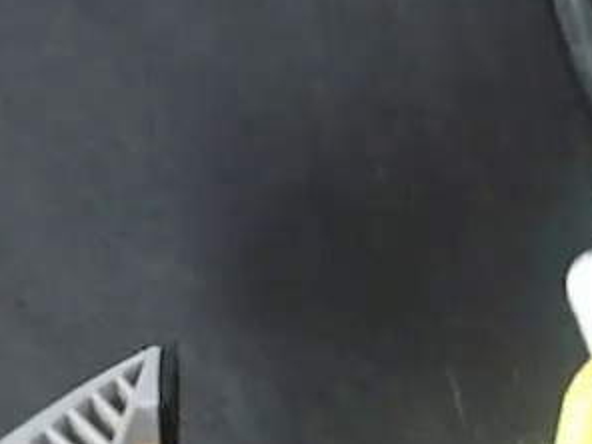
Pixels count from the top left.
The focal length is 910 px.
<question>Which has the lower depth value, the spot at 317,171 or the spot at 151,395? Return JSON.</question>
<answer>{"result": "spot at 151,395"}</answer>
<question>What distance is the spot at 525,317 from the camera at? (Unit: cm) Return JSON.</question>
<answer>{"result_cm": 14}</answer>
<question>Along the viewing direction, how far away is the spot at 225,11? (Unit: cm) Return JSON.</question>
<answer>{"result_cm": 14}</answer>
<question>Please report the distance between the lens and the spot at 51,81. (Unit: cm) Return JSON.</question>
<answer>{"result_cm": 14}</answer>
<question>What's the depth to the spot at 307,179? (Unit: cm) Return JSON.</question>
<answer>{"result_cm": 14}</answer>
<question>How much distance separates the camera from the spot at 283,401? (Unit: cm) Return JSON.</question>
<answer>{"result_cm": 14}</answer>
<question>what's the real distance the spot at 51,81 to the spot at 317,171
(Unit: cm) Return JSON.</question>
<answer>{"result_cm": 4}</answer>
